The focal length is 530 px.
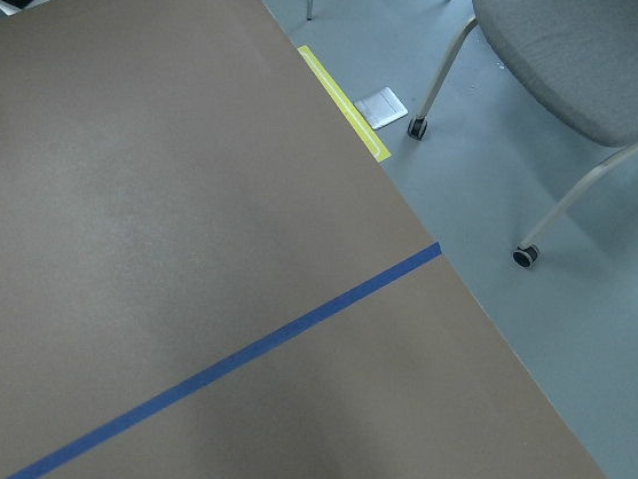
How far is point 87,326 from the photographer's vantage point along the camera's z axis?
0.39 metres

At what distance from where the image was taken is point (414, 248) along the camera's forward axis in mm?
409

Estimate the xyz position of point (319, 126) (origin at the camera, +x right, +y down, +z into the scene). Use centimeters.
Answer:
(0.0, -9.7, 45.9)

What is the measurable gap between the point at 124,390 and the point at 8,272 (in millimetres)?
133

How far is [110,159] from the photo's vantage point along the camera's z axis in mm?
447

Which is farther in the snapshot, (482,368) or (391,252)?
(391,252)

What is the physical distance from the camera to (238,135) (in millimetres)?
456

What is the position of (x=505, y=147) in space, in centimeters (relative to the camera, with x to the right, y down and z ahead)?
(51.1, -25.3, 144.1)

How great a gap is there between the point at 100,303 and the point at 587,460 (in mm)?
356

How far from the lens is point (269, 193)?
43.2 cm

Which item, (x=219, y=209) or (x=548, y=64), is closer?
(x=219, y=209)

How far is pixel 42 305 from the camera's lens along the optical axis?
394mm

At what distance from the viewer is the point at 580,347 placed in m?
1.20

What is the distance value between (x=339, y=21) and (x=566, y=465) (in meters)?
1.55

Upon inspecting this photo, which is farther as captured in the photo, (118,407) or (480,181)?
(480,181)

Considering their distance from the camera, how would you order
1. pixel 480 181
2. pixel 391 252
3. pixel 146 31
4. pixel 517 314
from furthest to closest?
pixel 480 181 > pixel 517 314 > pixel 146 31 > pixel 391 252

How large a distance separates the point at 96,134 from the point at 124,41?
0.10 metres

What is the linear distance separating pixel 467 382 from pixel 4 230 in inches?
14.52

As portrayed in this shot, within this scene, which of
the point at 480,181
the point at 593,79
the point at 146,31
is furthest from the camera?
the point at 480,181

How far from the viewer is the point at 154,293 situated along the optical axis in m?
0.40

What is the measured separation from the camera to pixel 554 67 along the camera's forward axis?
39.55 inches

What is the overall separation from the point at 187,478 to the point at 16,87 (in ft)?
1.21

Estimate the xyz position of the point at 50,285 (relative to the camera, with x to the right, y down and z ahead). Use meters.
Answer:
(-0.199, 0.035, 0.400)
